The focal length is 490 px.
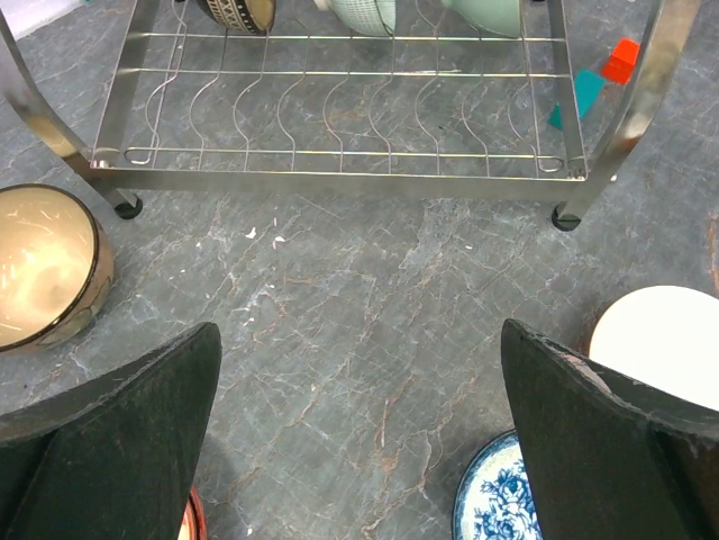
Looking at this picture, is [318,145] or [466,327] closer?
[466,327]

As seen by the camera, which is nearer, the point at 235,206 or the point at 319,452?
the point at 319,452

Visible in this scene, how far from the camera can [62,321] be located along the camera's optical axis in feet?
1.08

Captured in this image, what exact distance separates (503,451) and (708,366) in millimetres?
153

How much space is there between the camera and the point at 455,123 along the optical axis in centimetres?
44.8

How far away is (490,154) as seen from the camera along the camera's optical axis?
433 millimetres

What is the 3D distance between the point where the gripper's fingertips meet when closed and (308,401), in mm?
233

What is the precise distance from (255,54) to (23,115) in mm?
239

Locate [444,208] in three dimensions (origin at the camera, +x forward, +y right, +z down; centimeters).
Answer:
(41.7, 7.3, -5.2)

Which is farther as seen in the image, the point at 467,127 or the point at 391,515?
the point at 467,127

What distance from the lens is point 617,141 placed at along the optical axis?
305mm

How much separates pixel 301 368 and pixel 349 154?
195mm

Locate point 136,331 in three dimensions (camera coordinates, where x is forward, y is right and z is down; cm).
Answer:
(39.1, -18.0, 4.9)

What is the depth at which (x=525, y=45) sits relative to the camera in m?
0.47

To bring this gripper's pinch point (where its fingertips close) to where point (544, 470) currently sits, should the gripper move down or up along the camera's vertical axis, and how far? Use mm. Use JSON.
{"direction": "down", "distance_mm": 27}

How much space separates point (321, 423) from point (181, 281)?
0.17 m

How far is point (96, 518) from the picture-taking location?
0.08m

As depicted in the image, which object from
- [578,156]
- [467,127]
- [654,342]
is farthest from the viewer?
[467,127]

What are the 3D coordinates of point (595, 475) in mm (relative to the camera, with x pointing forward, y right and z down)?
(87, 43, 37)

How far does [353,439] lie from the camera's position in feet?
1.16

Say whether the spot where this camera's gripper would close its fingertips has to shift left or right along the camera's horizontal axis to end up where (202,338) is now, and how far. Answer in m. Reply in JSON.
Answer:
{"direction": "left", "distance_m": 0.042}

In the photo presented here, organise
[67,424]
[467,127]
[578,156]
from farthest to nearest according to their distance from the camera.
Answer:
[467,127] > [578,156] > [67,424]

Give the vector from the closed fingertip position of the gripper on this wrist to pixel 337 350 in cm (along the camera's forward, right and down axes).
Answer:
(22.8, -1.7, 4.3)

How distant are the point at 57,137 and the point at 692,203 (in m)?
0.50

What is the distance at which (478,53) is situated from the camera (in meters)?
0.48

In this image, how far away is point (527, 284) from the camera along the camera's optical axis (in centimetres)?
38.9

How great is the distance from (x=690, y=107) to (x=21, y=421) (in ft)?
1.77
